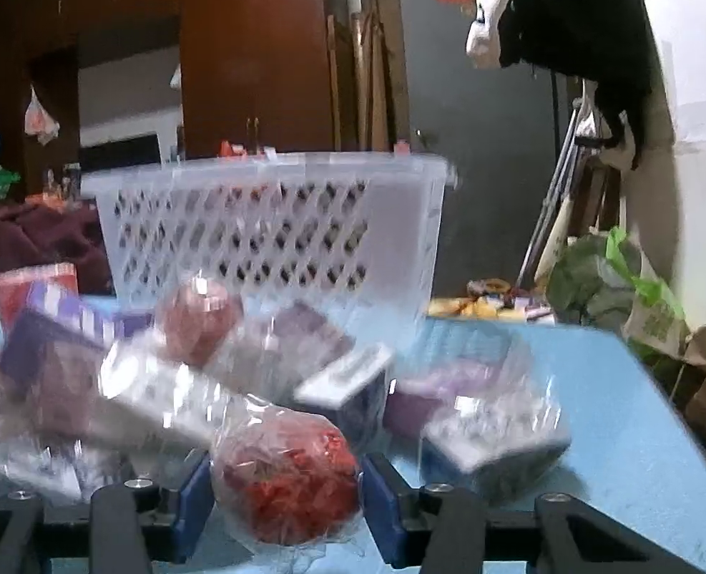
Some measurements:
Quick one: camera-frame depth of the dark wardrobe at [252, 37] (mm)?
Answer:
around 2449 millimetres
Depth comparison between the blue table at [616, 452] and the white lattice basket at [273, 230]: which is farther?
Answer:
the white lattice basket
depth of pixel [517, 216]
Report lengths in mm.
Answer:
around 2709 millimetres
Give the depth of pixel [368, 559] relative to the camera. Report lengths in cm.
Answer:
around 17.1 centimetres
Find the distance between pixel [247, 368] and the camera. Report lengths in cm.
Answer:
around 23.3 centimetres
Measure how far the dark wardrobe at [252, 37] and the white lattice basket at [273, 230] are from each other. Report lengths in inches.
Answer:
around 96.8 inches
